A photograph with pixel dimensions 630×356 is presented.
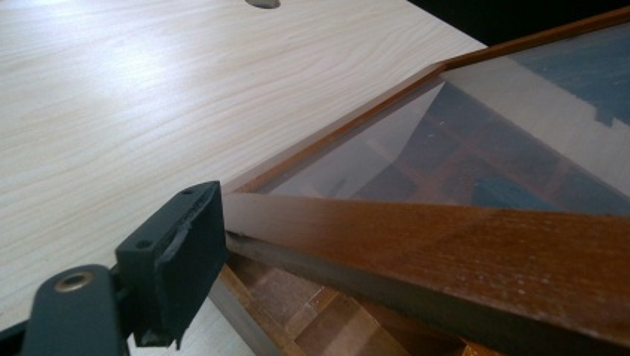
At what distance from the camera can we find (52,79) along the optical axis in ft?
0.87

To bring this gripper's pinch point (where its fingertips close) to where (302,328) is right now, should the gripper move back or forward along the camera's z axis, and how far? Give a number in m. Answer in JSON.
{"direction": "forward", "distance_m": 0.069}

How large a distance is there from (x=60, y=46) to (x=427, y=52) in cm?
41.7

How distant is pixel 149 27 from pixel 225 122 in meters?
0.16

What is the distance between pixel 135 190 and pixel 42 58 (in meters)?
0.17

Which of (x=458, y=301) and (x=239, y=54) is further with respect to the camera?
(x=239, y=54)

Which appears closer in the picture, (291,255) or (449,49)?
(291,255)

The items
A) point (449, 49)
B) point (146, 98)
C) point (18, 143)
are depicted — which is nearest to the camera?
point (18, 143)

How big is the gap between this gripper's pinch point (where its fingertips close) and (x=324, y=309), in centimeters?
10.6

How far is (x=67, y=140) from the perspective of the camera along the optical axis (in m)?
0.23

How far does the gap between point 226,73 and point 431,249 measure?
0.30 m

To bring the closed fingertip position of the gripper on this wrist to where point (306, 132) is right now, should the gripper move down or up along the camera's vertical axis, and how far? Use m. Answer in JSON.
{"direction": "up", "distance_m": 0.048}

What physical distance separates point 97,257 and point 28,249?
0.04 meters

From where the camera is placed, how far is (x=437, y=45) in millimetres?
464

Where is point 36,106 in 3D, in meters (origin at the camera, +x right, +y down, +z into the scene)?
(-0.213, -0.055, 0.245)

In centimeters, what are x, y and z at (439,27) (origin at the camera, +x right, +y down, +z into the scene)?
(19.6, -23.9, 50.7)

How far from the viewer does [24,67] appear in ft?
0.87

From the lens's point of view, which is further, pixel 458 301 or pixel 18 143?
pixel 18 143

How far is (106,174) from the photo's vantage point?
22.1cm

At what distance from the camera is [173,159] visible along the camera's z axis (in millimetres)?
240

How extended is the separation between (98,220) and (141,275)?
17.1cm

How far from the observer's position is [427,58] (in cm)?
43.1

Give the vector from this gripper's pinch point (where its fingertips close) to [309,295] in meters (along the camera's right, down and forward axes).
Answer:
(-0.013, 0.064, 0.081)

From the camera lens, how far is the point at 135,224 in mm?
204

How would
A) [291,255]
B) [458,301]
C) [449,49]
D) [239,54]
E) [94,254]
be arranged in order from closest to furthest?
[458,301]
[291,255]
[94,254]
[239,54]
[449,49]

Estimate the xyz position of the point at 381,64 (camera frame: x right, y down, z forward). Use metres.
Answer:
(0.081, -0.140, 0.395)

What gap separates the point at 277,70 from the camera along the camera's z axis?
13.36 inches
